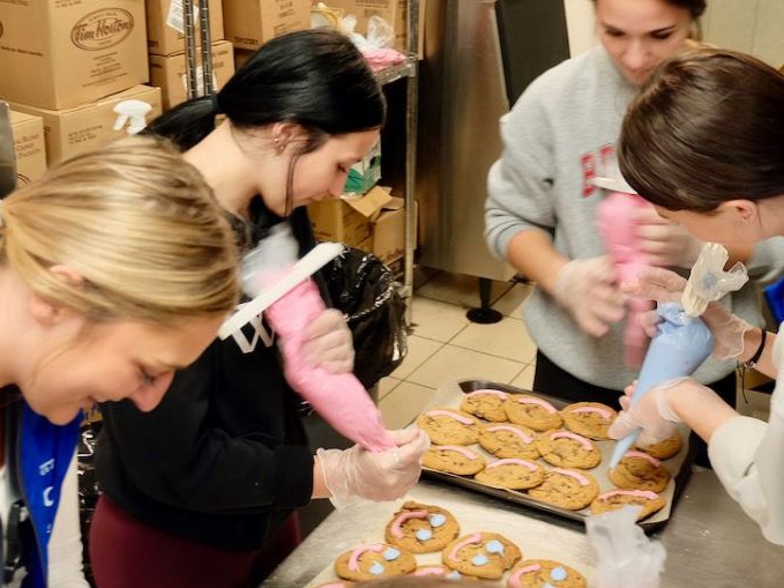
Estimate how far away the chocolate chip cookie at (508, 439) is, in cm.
195.0
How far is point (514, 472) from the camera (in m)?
1.845
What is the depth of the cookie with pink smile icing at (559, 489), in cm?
182.1
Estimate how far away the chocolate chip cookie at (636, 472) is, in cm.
187.0
